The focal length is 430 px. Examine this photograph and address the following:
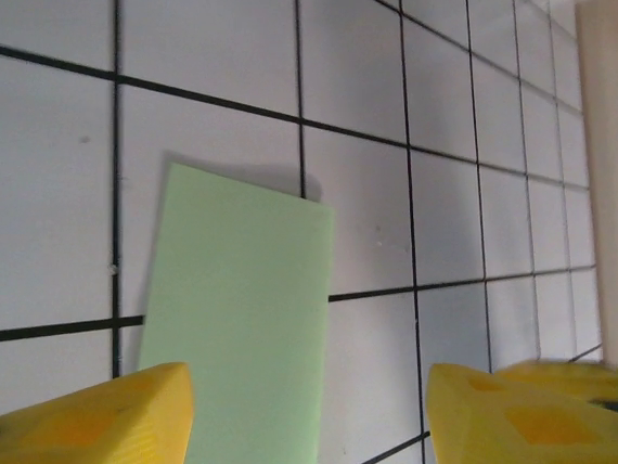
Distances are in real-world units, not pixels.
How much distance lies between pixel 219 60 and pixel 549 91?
0.44m

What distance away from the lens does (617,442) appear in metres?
0.06

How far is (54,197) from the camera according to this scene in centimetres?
15.7

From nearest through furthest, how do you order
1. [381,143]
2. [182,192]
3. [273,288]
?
[182,192] → [273,288] → [381,143]

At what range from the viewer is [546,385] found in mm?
189

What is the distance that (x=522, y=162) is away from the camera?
43.2 centimetres

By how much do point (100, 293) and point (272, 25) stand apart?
0.16 meters

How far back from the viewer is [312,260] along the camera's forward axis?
0.24 meters

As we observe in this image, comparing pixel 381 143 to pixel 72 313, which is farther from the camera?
pixel 381 143

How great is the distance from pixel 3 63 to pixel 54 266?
74 mm

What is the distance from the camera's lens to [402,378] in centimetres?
28.3

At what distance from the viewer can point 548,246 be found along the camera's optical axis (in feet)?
1.51

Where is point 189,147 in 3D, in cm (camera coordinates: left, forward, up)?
(5.5, 19.4, 3.8)

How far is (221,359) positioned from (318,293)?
0.219 ft

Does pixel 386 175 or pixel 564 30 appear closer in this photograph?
pixel 386 175

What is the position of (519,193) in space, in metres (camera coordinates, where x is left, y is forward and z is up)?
(-0.207, 0.423, 0.038)

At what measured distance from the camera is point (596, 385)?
190 millimetres

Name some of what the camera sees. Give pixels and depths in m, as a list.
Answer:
- paper [239,312]: 0.205 m
